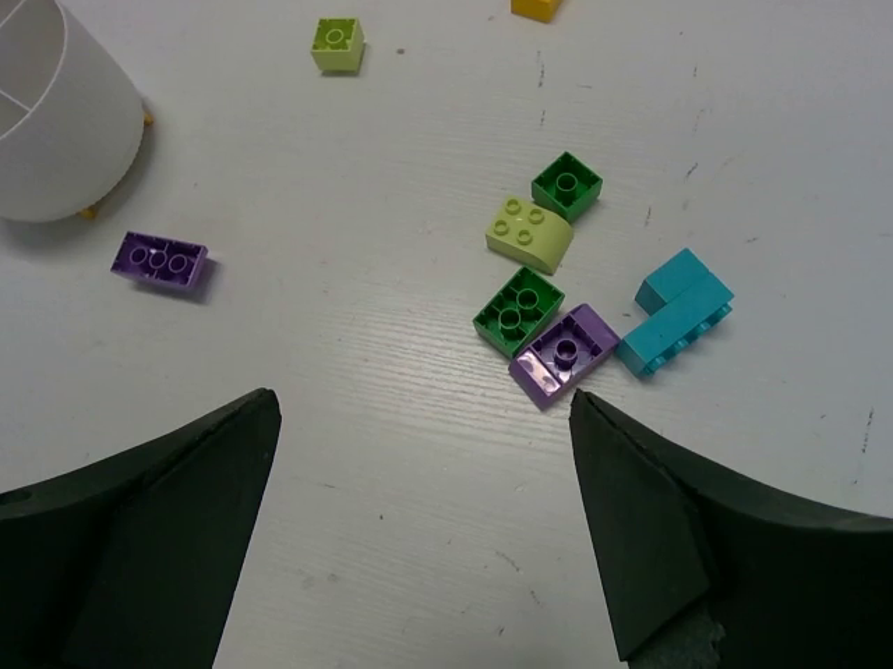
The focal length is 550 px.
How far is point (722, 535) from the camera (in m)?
0.07
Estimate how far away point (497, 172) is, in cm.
37.7
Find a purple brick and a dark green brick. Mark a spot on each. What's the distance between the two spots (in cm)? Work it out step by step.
Purple brick: pixel (581, 340), depth ≈ 32.4 cm
Dark green brick: pixel (565, 188), depth ≈ 35.4 cm
Difference across the image ≈ 9.9 cm
Depth difference = 35.4 - 32.4 = 3.0 cm
Straight-line distance = √(difference across the image² + depth difference²) = √(9.9² + 3.0²) = 10.3 cm
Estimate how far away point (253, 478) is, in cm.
13.2
